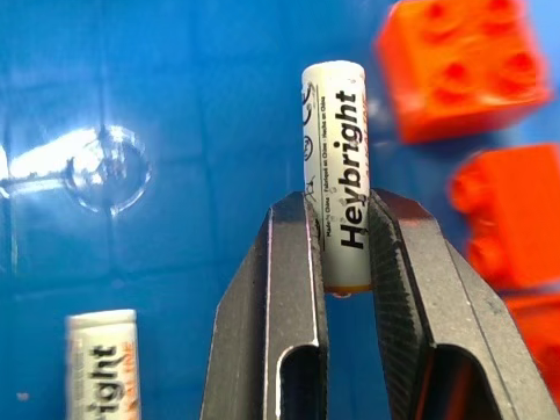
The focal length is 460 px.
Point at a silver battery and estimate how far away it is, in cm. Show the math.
Location: (334, 179)
Edge pixels: (333, 62), (340, 294)
Size in the image = √((340 − 333)² + (294 − 62)²) = 232 px
Physical size ≈ 5.0 cm
Distance = focal length × physical size ÷ size in the image = 460 × 5.0 ÷ 232 = 9.9 cm
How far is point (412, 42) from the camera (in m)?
0.109
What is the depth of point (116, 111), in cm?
12.3
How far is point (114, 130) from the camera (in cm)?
12.2
